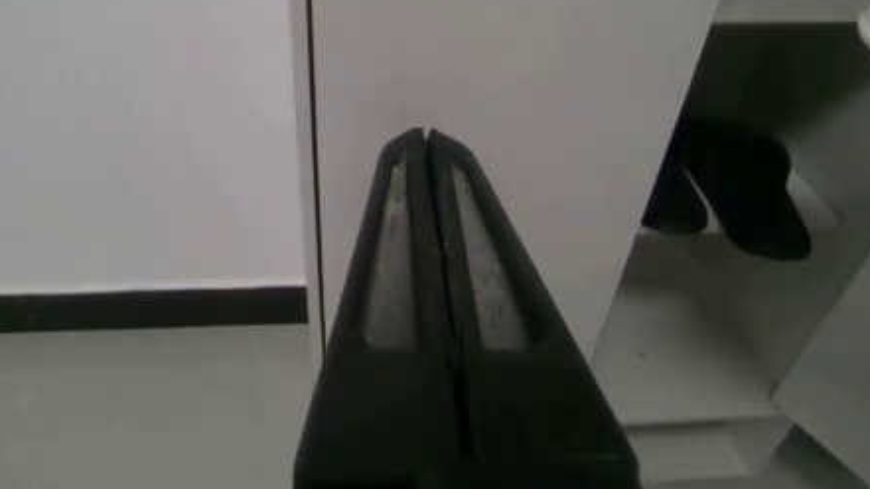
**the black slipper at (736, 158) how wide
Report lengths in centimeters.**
Best guess: 7.3 cm.

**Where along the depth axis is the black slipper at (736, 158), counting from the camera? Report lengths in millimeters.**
The depth is 579 mm.

